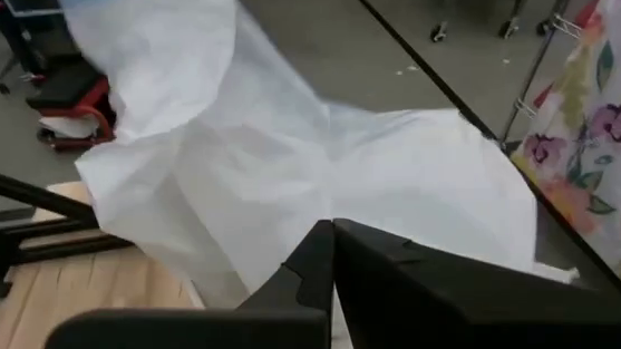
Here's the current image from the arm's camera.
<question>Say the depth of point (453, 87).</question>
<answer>2.32 m</answer>
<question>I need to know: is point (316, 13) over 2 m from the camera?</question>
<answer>yes</answer>
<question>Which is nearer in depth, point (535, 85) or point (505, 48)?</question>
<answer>point (535, 85)</answer>
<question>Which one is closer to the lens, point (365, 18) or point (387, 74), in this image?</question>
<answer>point (387, 74)</answer>
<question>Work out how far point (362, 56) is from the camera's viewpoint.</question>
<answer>2.67 m</answer>
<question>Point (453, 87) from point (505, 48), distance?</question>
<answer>0.75 m</answer>
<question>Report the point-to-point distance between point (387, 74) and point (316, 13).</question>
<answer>1.18 m</answer>
